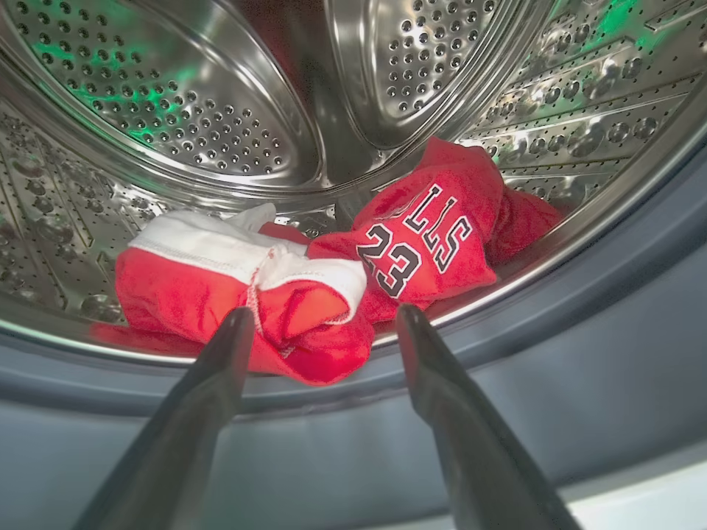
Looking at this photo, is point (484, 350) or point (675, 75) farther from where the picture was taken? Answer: point (675, 75)
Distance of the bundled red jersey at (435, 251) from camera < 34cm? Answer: yes
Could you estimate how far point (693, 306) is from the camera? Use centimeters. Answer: 13.4
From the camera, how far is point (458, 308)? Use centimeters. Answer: 16.3
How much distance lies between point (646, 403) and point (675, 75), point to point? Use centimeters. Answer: 22.4
